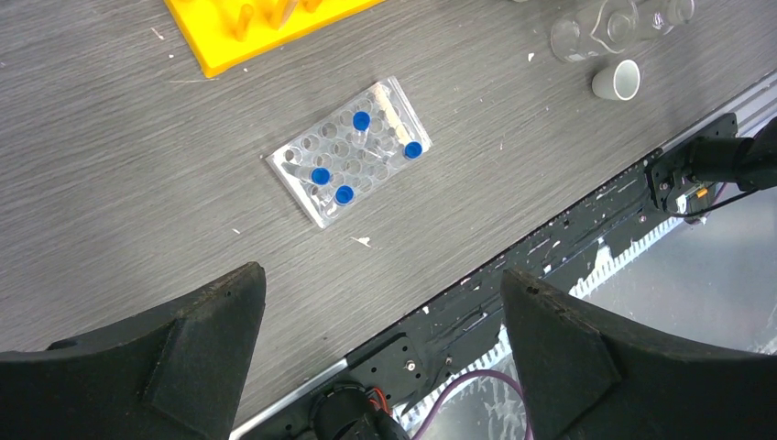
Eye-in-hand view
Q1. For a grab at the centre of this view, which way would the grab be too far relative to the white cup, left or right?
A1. left

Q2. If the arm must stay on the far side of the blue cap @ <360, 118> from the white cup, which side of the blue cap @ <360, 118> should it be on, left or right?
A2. left

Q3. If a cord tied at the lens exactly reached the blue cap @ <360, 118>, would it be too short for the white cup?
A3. yes

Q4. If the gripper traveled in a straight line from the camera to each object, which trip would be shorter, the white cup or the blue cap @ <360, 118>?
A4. the blue cap

